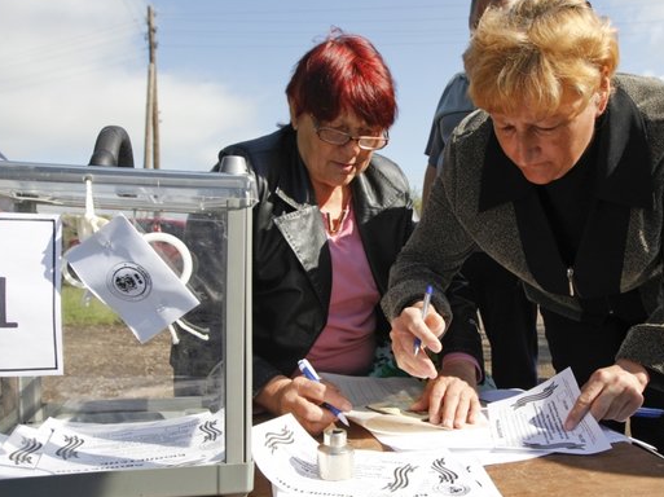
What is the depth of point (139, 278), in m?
0.961
